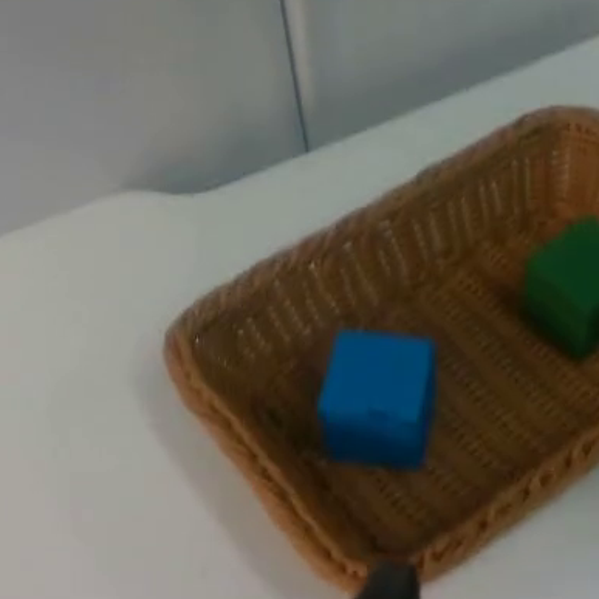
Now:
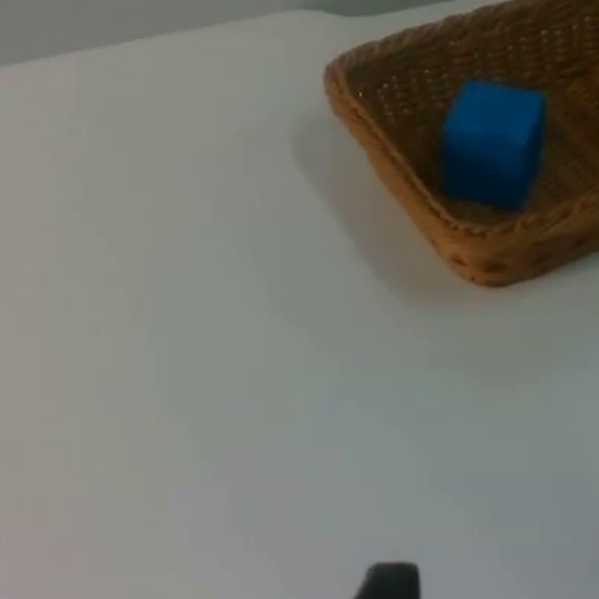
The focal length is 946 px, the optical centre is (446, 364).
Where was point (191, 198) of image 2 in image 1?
[25, 504]
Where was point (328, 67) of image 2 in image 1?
[168, 335]
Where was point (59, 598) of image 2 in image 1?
out of view
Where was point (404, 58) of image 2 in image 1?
[260, 298]
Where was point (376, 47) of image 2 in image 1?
[224, 293]
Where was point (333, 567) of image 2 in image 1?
out of view
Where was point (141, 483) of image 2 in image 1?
out of view
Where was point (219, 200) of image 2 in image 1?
[59, 500]
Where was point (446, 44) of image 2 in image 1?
[307, 271]
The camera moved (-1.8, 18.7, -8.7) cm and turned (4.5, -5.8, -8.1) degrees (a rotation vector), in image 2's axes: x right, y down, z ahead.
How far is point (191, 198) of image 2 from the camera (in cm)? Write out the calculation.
Same point in image 1: (25, 504)
Lens distortion: small
Corrected for the turn = (25, 504) rotated by (-4.5, 5.8, 8.1) degrees = (111, 521)
Parallax in y = 521 − 198 = 323 px
Pixels from centre = 521 − 364 = 157 px
Depth = (focal length × move down − pixels from centre × move ahead) ÷ parallax = (946 × 18.7 − 157 × (-8.7)) ÷ 323 = (17690.2 − (-1365.9)) ÷ 323 = 19056.1 ÷ 323 = 59.0 cm
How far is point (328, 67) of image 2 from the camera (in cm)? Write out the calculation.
Same point in image 1: (168, 335)
Lens distortion: small
Corrected for the turn = (168, 335) rotated by (-4.5, 5.8, 8.1) degrees = (271, 378)
Parallax in y = 378 − 67 = 311 px
Pixels from centre = 378 − 364 = 14 px
Depth = (focal length × move down − pixels from centre × move ahead) ÷ parallax = (946 × 18.7 − 14 × (-8.7)) ÷ 311 = (17690.2 − (-121.8)) ÷ 311 = 17812 ÷ 311 = 57.3 cm
